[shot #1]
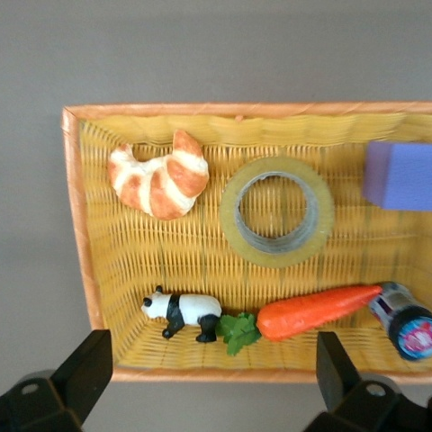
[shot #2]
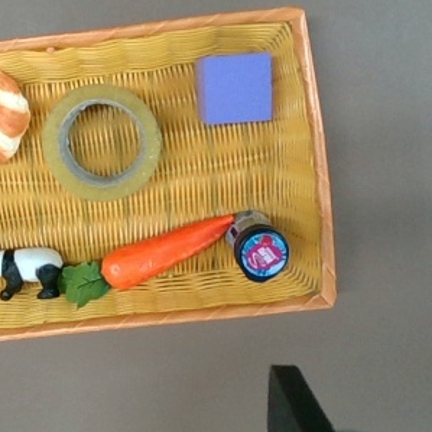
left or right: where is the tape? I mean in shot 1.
right
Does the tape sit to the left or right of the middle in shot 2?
left
